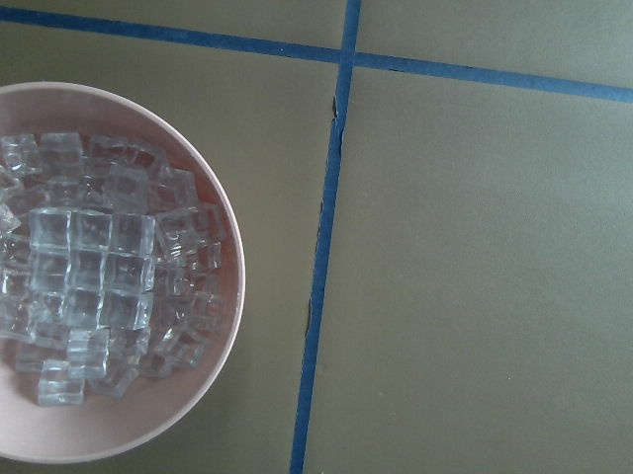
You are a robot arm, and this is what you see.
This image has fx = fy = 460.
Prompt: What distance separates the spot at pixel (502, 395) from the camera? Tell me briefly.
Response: Close to 0.347 m.

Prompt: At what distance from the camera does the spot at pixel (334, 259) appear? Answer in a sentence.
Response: I'd say 0.338 m.

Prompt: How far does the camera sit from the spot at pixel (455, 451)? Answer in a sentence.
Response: It's roughly 0.348 m from the lens.

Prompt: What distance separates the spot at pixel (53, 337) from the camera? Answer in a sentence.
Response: The spot at pixel (53, 337) sits about 0.285 m away.

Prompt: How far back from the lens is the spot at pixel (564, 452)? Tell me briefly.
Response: Depth: 0.350 m.

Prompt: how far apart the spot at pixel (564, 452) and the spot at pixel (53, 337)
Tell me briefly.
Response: ~0.375 m

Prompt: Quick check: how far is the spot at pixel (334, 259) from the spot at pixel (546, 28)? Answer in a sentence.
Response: I'd say 0.230 m.

